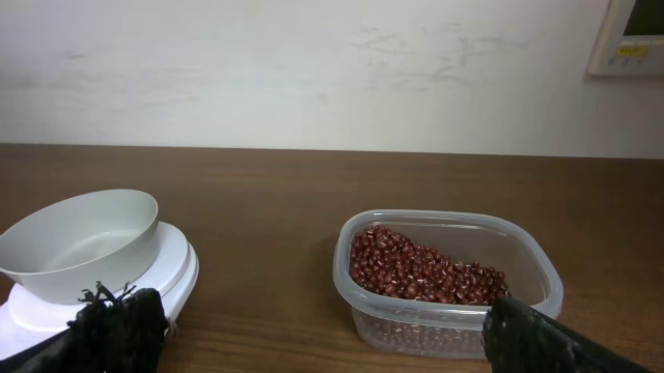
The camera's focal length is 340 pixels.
Tell me the distance from the viewpoint to the surface at (639, 115).
54.2 centimeters.
In this image, which is closer: the surface at (499, 350) or the surface at (178, 317)?
The surface at (499, 350).
the camera and the surface at (515, 101) less than 140 centimeters apart?
Yes.
in the picture how much farther away the surface at (549, 118) is than the surface at (591, 356)
50.2 centimeters.
